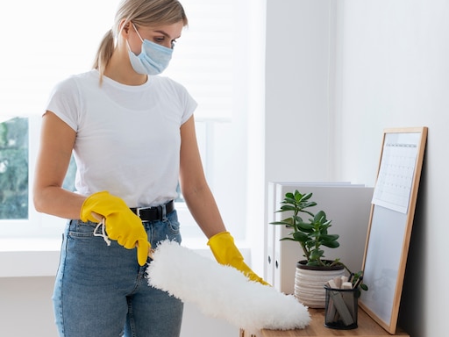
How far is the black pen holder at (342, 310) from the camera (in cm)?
138.7
